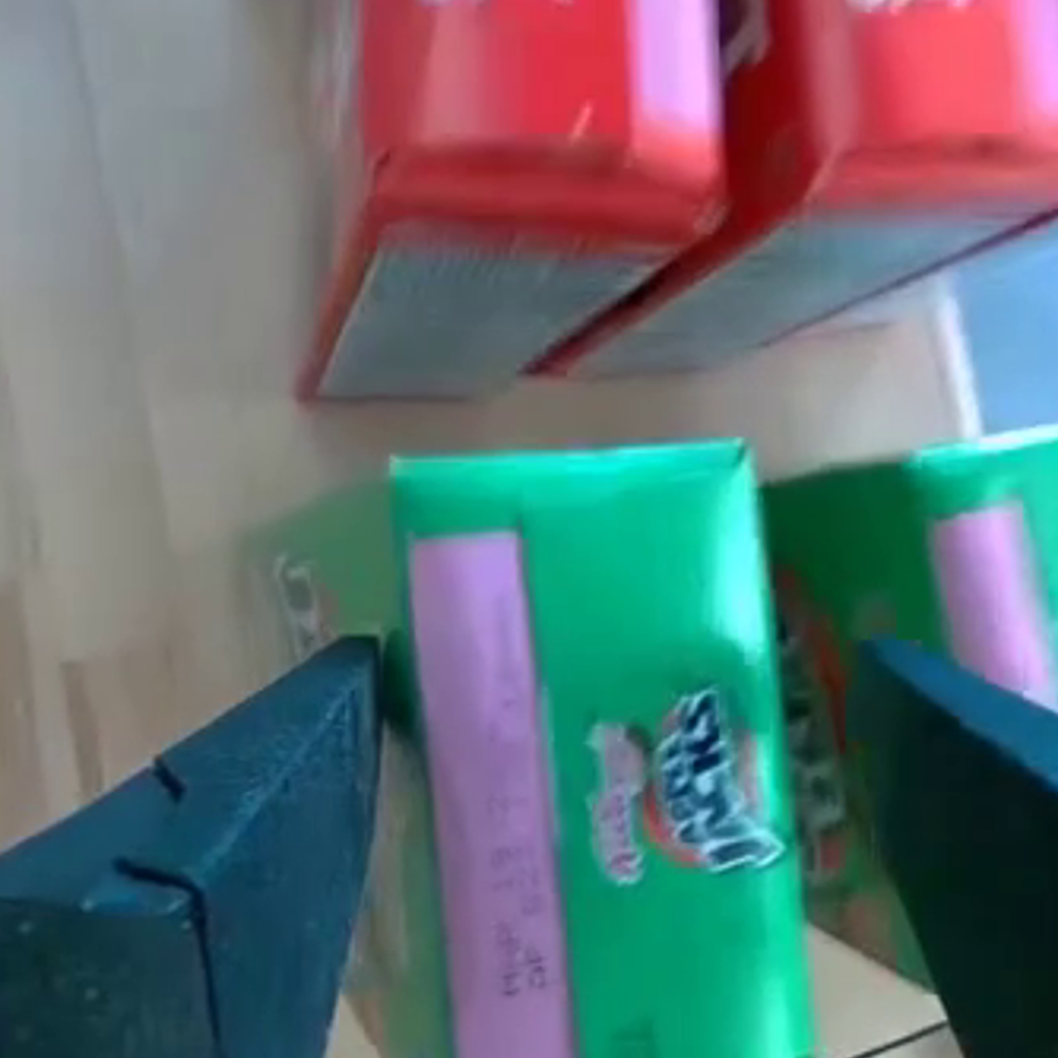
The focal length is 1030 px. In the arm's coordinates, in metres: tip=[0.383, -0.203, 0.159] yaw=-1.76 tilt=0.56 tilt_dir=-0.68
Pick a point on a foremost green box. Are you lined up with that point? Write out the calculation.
Foremost green box: pixel (584, 913)
Where the gripper would land: (634, 676)
Offset right in the image: about -0.008 m
Offset up in the image: about -0.022 m
Image right, in the arm's axes = (cos(yaw), sin(yaw)) = (cos(-1.76), sin(-1.76)) = (-0.188, -0.982)
Image up, in the arm's axes = (-sin(yaw), cos(yaw)) = (0.982, -0.188)
Move = offset right * image right + offset up * image up = -0.008 * (-0.188, -0.982) + (-0.022) * (0.982, -0.188) = (-0.020, 0.012) m
Goal = tip + move = (0.383, -0.203) + (-0.020, 0.012) = (0.363, -0.191) m
Length of the move = sqrt((-0.020)^2 + 0.012^2) = 0.023 m
Lined up (within 0.02 m)? 0.023 >= 0.02, so no
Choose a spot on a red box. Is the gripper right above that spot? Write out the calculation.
Red box: pixel (521, 39)
Where the gripper would land: (634, 676)
Offset right in the image: about -0.015 m
Offset up in the image: about 0.066 m
Image right, in the arm's axes = (cos(yaw), sin(yaw)) = (cos(-1.76), sin(-1.76)) = (-0.188, -0.982)
Image up, in the arm's axes = (-sin(yaw), cos(yaw)) = (0.982, -0.188)
Move = offset right * image right + offset up * image up = -0.015 * (-0.188, -0.982) + 0.066 * (0.982, -0.188) = (0.068, 0.002) m
Goal = tip + move = (0.383, -0.203) + (0.068, 0.002) = (0.451, -0.201) m
Length of the move = sqrt(0.068^2 + 0.002^2) = 0.068 m
Lined up (within 0.02 m)? 0.068 >= 0.02, so no
